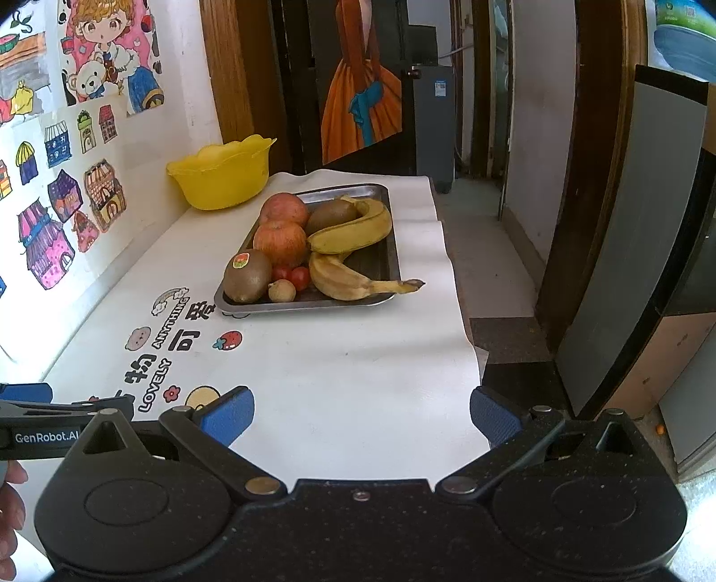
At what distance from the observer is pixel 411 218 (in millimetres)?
480

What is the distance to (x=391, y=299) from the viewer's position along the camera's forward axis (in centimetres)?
34.4

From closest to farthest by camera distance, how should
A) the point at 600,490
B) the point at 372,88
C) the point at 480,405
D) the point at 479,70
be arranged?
the point at 600,490 < the point at 480,405 < the point at 372,88 < the point at 479,70

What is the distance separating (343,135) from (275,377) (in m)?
0.969

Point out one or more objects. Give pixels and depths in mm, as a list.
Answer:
- empty yellow bowl (222, 177): 499 mm
- small brown fruit (282, 291): 338 mm
- steel tray (394, 260): 372 mm
- white tablecloth (358, 358): 289 mm

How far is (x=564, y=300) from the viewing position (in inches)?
36.04

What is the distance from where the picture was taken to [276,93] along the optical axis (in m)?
0.719

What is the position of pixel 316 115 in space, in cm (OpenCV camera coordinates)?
(-13.0, -57.2, 87.0)

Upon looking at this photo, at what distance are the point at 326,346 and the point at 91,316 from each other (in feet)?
1.183

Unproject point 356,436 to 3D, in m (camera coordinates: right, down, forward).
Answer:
(-0.003, 0.094, 0.234)

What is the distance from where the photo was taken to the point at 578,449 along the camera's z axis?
0.061 m

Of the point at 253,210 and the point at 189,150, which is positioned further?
the point at 189,150

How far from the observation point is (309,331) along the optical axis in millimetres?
318

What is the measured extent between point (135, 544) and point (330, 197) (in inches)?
21.98

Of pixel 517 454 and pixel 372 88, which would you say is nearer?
pixel 517 454

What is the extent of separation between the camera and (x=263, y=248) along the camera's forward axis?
368 mm

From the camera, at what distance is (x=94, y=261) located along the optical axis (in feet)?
1.204

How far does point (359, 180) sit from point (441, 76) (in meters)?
1.511
